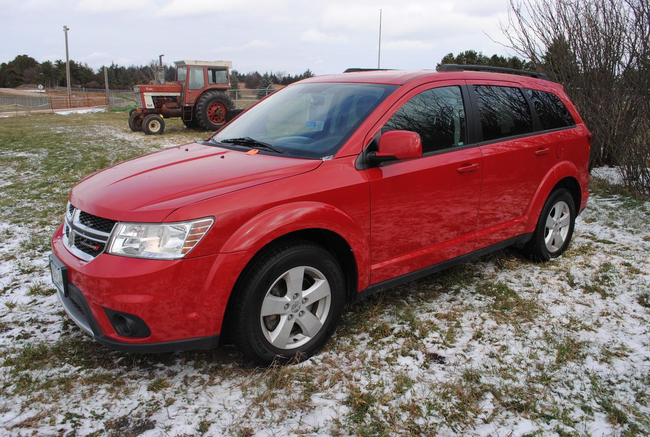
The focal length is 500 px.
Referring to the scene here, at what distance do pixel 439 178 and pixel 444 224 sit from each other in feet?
1.18

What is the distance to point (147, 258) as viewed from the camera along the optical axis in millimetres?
2510

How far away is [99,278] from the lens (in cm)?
253

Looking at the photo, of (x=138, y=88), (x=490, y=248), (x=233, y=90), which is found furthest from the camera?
(x=233, y=90)

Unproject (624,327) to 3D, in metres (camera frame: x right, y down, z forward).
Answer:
(2.12, 0.77, 3.53)

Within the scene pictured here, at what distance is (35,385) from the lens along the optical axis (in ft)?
9.14

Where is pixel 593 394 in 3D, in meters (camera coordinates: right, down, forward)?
(1.49, 0.97, 2.76)

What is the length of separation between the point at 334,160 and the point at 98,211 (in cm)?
138

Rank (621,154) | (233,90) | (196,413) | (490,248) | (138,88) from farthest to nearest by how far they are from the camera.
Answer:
(233,90) > (138,88) > (621,154) > (490,248) > (196,413)

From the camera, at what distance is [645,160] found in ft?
22.4

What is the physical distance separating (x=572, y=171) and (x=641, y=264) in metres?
1.13

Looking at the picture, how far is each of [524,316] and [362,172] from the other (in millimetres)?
1667

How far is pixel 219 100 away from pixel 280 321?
1576 cm

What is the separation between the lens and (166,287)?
2.50m

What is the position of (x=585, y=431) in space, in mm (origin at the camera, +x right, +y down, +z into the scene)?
(1293, 1059, 2475)

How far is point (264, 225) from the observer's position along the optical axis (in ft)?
8.78

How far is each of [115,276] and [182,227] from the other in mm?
404

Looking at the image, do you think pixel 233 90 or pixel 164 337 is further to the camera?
pixel 233 90

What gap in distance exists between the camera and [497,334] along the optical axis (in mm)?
3406

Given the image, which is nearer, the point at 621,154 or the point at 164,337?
the point at 164,337

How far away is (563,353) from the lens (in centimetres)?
313

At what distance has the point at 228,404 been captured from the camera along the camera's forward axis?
2.67 m

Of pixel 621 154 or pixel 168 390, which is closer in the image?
pixel 168 390
